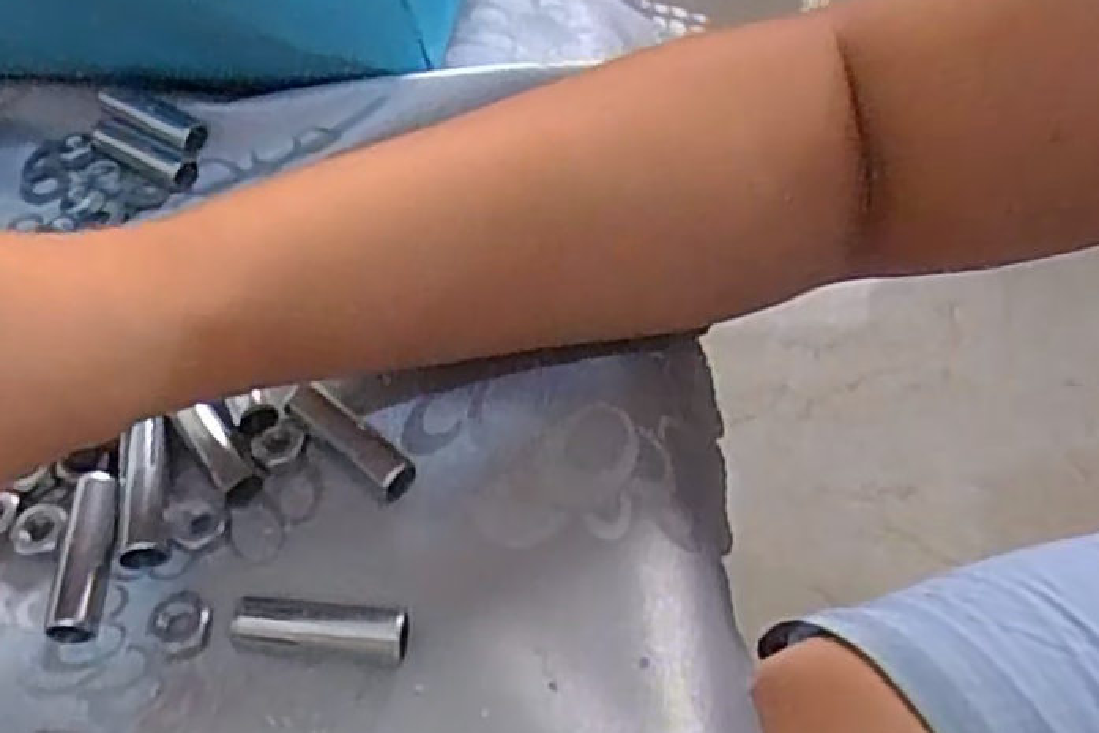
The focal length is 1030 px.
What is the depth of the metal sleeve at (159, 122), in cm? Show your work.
Edges: (99, 93), (206, 140)
True size ≈ 3.9 cm
Size in the image = √((206 - 99)² + (140 - 93)²) = 117 px
Depth = focal length · true size / size in the image = 1030 · 3.9 / 117 = 34.3 cm
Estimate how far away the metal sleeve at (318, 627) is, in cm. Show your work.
Edges: (231, 619), (408, 639)
True size ≈ 4.0 cm
Size in the image = √((408 - 231)² + (639 - 619)²) = 178 px
Depth = focal length · true size / size in the image = 1030 · 4.0 / 178 = 23.1 cm
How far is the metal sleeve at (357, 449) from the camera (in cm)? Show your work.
Edges: (291, 392), (409, 487)
True size ≈ 3.8 cm
Size in the image = √((409 - 291)² + (487 - 392)²) = 151 px
Depth = focal length · true size / size in the image = 1030 · 3.8 / 151 = 25.9 cm
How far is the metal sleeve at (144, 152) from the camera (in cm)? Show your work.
Edges: (92, 131), (193, 183)
True size ≈ 3.7 cm
Size in the image = √((193 - 92)² + (183 - 131)²) = 114 px
Depth = focal length · true size / size in the image = 1030 · 3.7 / 114 = 33.4 cm
